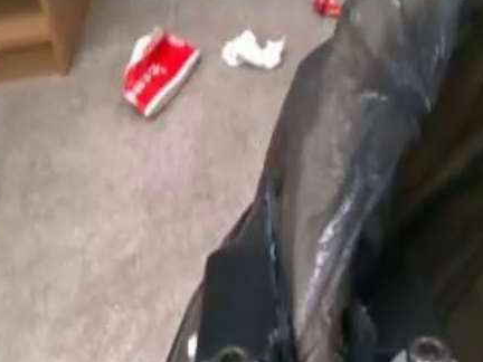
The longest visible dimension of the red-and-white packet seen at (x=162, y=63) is 5.8 inches.
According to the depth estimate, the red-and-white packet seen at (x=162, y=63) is 38.3 inches from the camera.
